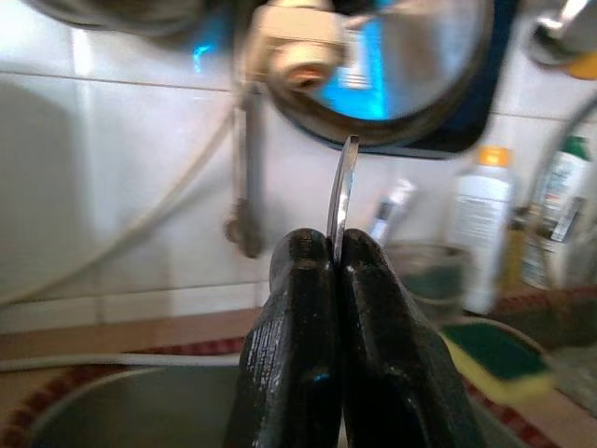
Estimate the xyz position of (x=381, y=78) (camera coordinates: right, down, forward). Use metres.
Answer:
(0.083, -0.151, 0.401)

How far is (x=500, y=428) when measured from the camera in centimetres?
33.7

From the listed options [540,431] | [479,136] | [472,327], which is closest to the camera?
[540,431]

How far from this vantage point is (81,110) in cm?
37.7

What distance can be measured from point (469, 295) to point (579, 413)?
7.29 inches

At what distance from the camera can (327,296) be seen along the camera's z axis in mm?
70

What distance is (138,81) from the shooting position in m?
0.390

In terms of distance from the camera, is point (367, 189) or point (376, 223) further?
point (367, 189)

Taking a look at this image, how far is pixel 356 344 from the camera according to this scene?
0.206ft

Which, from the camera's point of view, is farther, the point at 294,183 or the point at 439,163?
the point at 439,163

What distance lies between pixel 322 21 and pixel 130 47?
0.243 meters

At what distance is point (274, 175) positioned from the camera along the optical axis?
0.461m

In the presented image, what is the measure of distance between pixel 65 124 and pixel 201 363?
279mm

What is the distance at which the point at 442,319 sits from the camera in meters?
0.448

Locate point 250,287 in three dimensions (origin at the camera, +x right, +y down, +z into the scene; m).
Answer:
(-0.069, 0.087, 0.490)

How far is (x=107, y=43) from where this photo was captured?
373 mm

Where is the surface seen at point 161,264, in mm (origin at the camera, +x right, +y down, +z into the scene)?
(-166, 51, 441)

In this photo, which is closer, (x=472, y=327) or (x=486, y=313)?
(x=472, y=327)

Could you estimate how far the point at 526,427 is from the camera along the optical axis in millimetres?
328

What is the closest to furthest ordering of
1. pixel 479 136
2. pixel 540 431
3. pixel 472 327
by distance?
pixel 540 431 → pixel 472 327 → pixel 479 136

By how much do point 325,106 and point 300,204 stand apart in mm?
133

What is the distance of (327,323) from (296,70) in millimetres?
215

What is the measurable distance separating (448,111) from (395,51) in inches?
4.51
